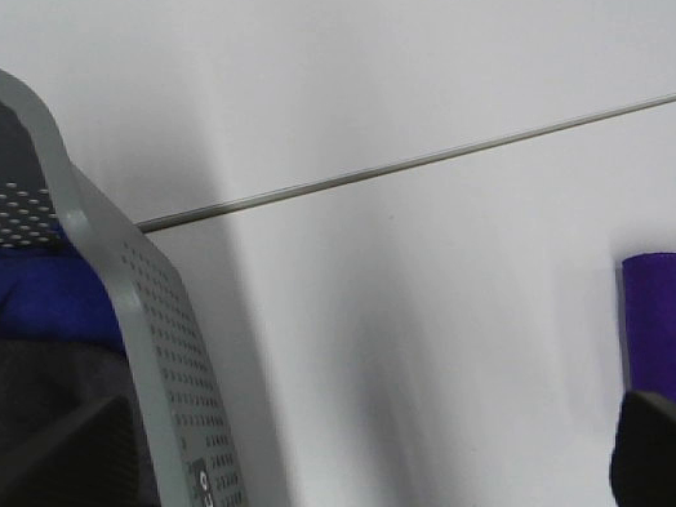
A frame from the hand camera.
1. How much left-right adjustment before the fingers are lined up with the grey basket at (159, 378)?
Roughly 2.6 in left for the grey basket at (159, 378).
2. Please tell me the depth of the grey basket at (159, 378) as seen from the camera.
Roughly 7.7 in from the viewpoint.
